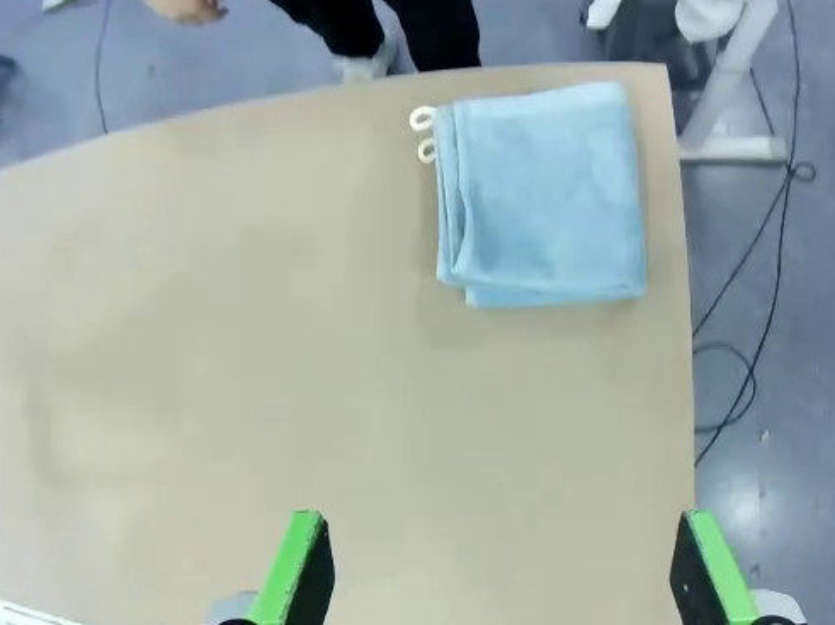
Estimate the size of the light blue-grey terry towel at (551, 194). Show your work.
Real size ~ 17.9 cm
Opposite edges: (439, 202), (638, 189)
Size in the image = sqrt((638 - 439)**2 + (202 - 189)**2) = 199 px
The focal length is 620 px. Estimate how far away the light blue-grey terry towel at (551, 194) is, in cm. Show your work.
Distance from the camera = focal length * real size / size in the image = 620 * 17.9 / 199 = 55.8 cm
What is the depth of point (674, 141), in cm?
54.3
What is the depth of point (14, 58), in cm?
170.1
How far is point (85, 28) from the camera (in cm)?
165.1
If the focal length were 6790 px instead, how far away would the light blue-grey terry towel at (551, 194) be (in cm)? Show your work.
Distance from the camera = focal length * real size / size in the image = 6790 * 17.9 / 199 = 610.8 cm
